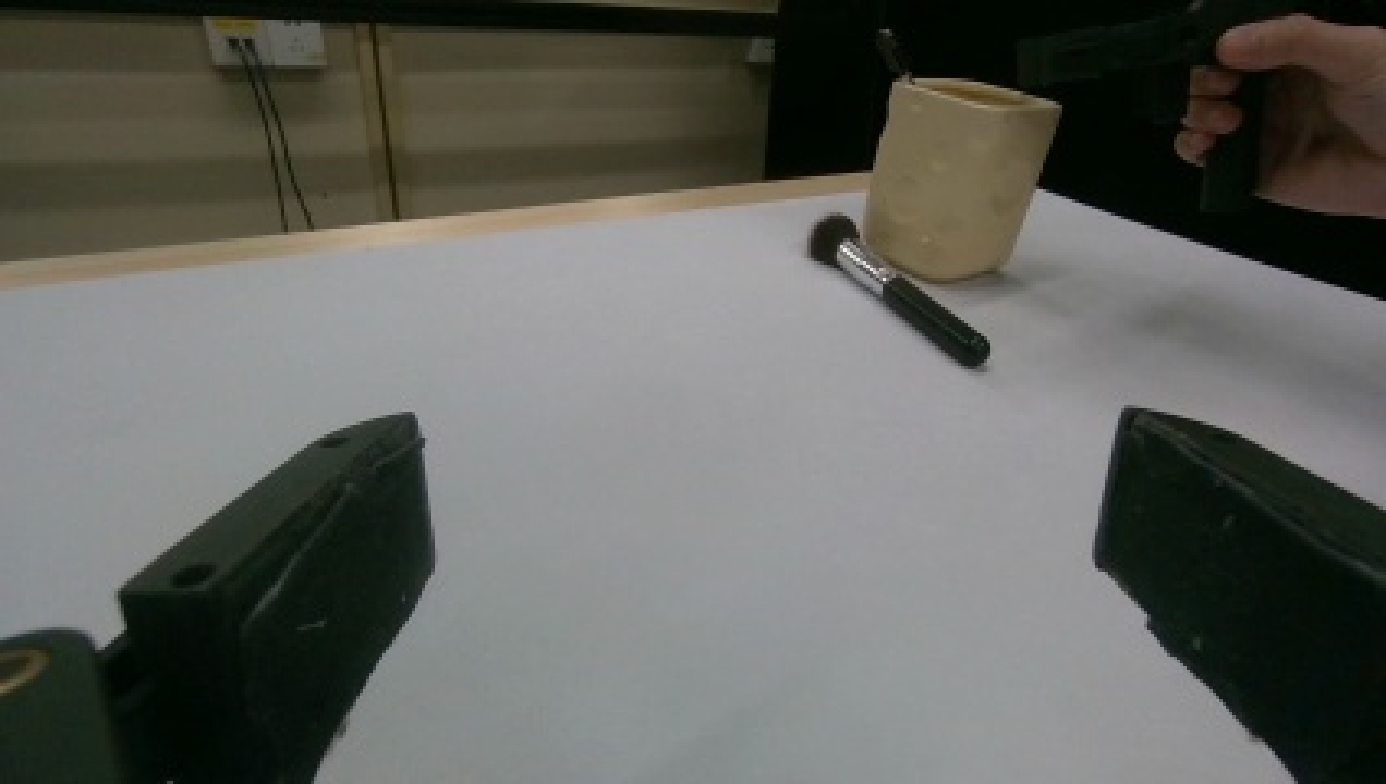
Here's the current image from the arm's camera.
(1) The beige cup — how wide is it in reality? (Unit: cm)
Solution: 9.3 centimeters
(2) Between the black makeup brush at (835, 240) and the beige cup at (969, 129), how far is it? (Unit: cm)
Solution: 9.9 centimeters
